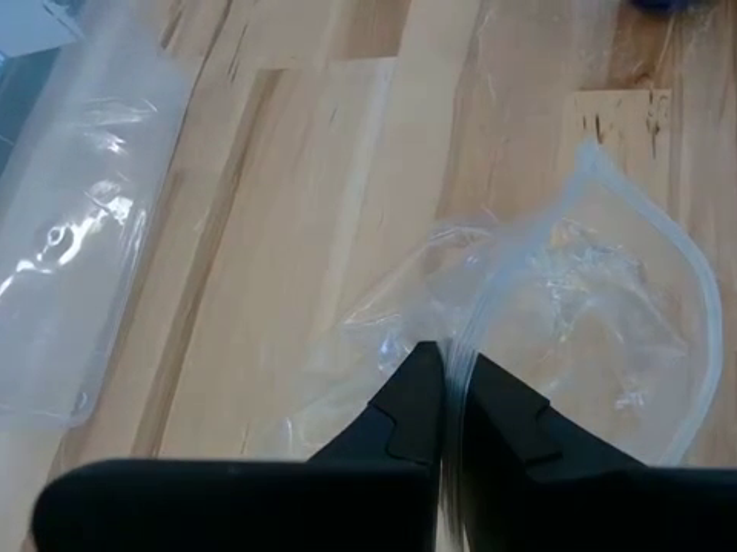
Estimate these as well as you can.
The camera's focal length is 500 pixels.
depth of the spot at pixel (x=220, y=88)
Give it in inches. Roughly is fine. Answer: ~12in.
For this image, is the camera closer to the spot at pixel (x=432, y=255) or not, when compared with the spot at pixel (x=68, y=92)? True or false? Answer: True.
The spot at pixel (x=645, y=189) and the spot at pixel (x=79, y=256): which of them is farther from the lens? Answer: The spot at pixel (x=79, y=256).
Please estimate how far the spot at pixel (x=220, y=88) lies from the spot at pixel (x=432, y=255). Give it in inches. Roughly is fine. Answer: ~7in.
